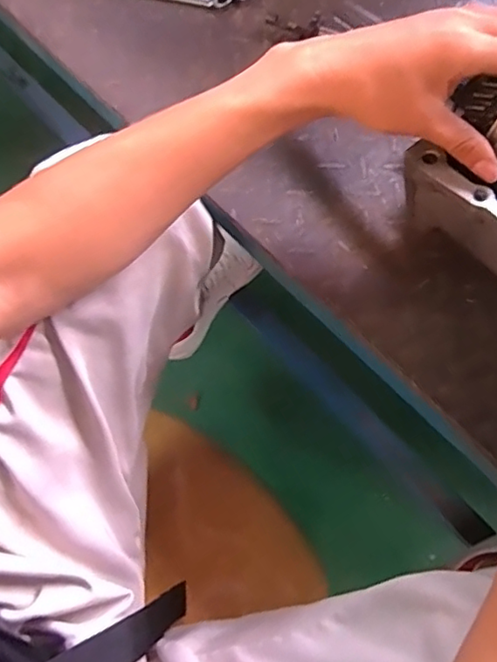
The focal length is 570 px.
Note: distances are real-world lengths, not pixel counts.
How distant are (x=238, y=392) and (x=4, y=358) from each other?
642mm

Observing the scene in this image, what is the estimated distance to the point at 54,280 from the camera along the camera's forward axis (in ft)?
1.212

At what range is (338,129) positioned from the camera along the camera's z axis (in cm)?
48.9

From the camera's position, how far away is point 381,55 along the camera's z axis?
31.4 centimetres

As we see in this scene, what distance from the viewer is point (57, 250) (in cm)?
35.6

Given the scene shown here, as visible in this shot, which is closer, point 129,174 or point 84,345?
point 129,174

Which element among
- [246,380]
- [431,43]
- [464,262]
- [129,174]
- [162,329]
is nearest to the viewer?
[431,43]

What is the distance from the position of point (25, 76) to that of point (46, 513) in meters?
0.903

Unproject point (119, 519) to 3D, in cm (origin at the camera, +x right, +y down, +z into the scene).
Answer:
(-11.1, 16.2, 52.2)

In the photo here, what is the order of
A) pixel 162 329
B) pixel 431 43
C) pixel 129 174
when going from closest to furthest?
pixel 431 43, pixel 129 174, pixel 162 329

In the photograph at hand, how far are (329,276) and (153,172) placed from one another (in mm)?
170

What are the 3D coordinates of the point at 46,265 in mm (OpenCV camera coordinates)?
(-123, -42, 360)

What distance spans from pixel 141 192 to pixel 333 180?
19.1 cm

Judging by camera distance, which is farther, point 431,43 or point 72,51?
point 72,51

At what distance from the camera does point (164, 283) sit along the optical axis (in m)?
0.459

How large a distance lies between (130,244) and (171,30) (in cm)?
28.6

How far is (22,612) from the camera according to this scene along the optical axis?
46.1cm

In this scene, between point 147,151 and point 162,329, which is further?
point 162,329

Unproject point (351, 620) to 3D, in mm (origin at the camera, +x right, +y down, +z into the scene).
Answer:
(74, 202, 412)

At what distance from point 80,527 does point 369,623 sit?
23.2 cm

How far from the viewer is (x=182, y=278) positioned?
0.465 meters

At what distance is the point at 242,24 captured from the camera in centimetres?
52.3

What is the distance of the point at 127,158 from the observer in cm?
34.3
